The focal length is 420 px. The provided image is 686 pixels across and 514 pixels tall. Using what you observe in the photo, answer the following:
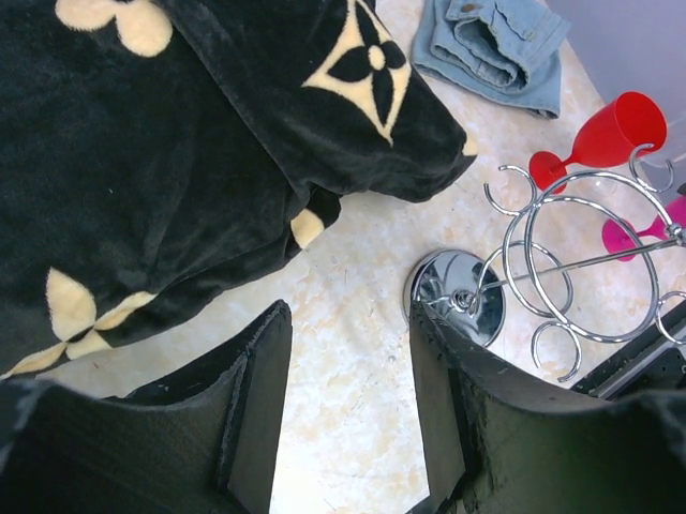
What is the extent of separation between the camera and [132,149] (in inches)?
12.02

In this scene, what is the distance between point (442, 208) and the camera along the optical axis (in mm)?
604

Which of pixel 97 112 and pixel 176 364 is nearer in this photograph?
pixel 97 112

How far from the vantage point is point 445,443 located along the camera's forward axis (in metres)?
0.09

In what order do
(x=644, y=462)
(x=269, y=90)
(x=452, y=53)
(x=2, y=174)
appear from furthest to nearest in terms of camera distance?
(x=452, y=53) > (x=269, y=90) > (x=2, y=174) > (x=644, y=462)

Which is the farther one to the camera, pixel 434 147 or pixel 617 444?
pixel 434 147

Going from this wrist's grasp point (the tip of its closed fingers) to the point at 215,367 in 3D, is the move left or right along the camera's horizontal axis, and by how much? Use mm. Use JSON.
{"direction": "left", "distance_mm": 29}

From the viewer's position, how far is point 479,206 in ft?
2.05

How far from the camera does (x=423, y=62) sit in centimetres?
63.6

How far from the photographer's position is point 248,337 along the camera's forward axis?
0.11m

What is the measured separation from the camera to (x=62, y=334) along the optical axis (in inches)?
12.87

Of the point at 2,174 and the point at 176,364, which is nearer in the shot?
the point at 2,174

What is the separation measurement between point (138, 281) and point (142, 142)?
116mm

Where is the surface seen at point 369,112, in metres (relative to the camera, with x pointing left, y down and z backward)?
(-0.020, -0.137, -0.397)

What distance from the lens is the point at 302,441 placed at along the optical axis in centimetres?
48.0

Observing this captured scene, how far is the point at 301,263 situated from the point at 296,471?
24.1cm

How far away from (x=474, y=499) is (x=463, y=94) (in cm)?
68.0

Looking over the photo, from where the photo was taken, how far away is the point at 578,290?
0.64m

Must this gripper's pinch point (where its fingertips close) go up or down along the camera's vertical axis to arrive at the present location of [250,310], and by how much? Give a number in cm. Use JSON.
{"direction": "down", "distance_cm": 4.3}

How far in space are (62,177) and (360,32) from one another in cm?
27.9

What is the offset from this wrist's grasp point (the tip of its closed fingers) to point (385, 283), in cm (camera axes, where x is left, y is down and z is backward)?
(-4.8, 1.5, -40.4)

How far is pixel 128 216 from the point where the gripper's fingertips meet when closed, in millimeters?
239

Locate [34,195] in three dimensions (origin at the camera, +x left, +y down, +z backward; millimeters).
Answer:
(212, -42, -280)

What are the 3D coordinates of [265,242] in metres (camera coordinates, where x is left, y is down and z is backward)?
(0.081, -0.015, -0.408)

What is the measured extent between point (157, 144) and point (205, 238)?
8.6cm

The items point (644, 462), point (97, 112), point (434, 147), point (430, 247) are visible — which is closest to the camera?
point (644, 462)

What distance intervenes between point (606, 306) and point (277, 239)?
0.54 m
